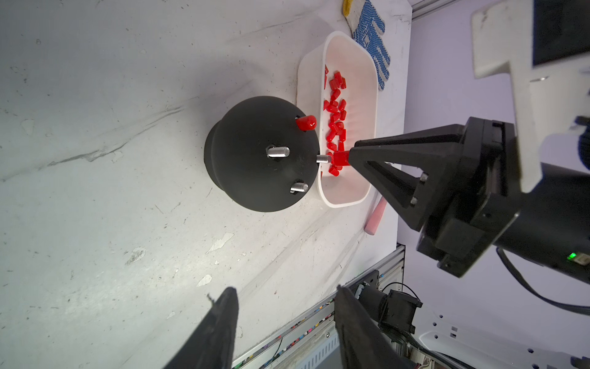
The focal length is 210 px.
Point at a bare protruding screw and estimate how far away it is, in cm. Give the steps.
Pixel: (281, 151)
Endpoints: (267, 152), (289, 152)
Size in pixels = 289 - 267 = 22 px
Physical size ≈ 1.9 cm
Depth = focal length × physical size / size in pixels = 210 × 1.9 / 22 = 18.1 cm
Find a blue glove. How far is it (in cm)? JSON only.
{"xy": [365, 22], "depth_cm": 45.0}
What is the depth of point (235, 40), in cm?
26.2
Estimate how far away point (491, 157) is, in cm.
13.0
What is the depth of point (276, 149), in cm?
17.5
